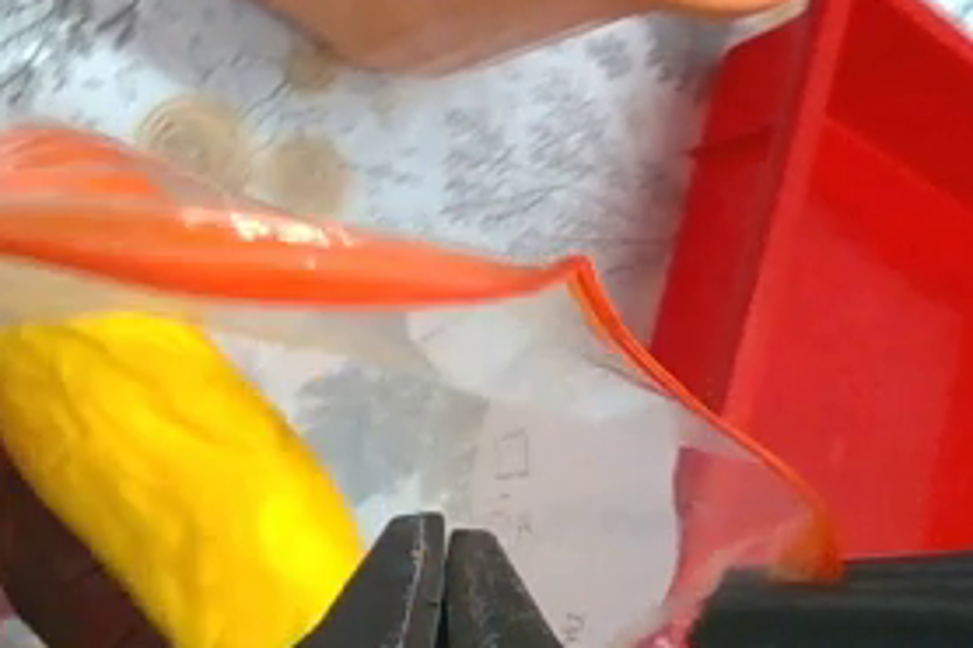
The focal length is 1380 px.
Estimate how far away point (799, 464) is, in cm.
58.1
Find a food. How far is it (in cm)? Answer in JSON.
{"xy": [138, 432], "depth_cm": 27.2}
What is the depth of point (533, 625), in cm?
11.0
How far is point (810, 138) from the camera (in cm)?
49.0
